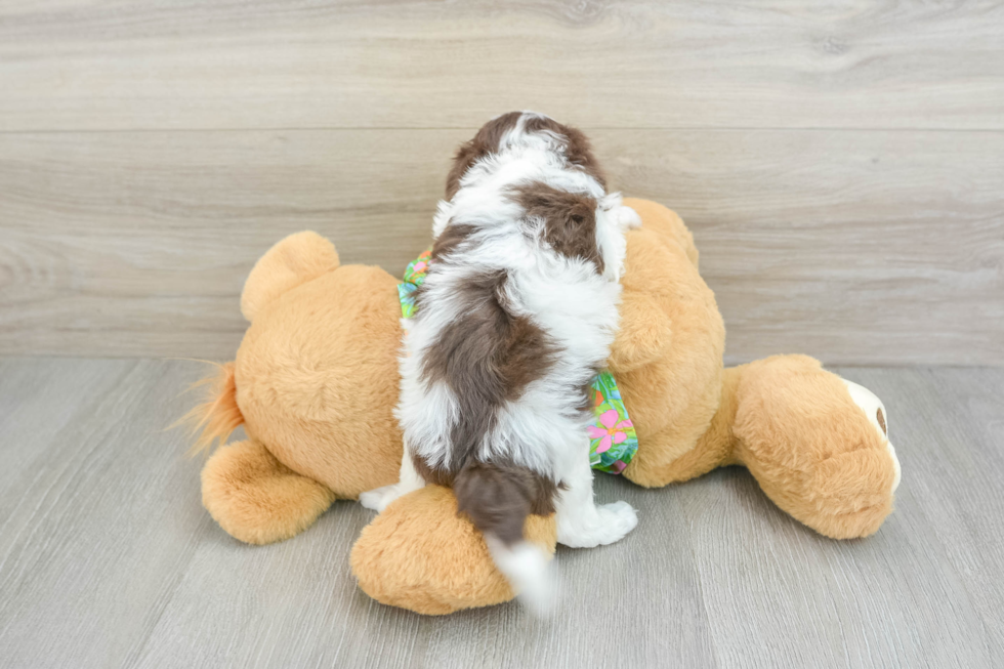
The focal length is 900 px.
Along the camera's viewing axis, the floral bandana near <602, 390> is 22.5 inches out.
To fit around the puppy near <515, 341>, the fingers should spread 4.7 inches.
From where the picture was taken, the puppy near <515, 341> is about 20.1 inches away.
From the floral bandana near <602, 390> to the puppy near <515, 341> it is 3.5 inches.
